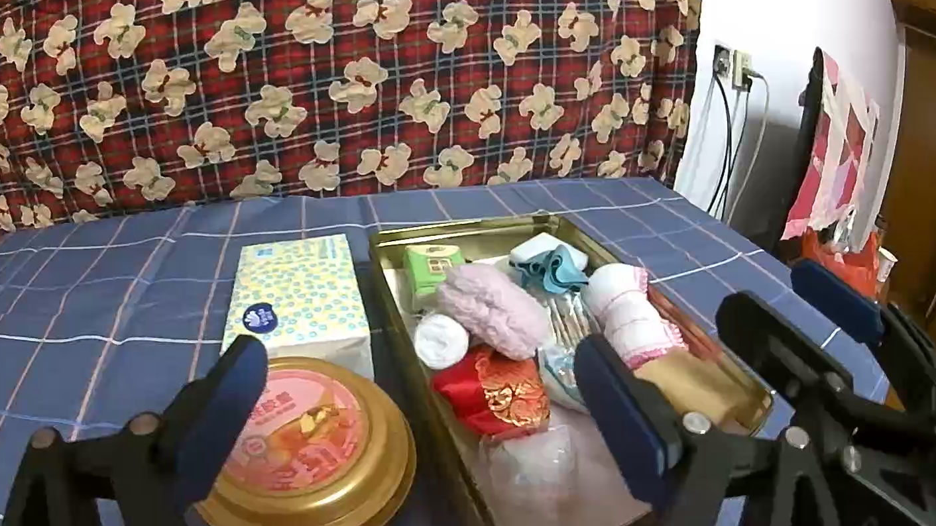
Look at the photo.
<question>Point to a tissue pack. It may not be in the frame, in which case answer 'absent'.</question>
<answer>(298, 298)</answer>
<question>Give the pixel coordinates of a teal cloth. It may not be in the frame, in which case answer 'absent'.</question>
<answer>(553, 271)</answer>
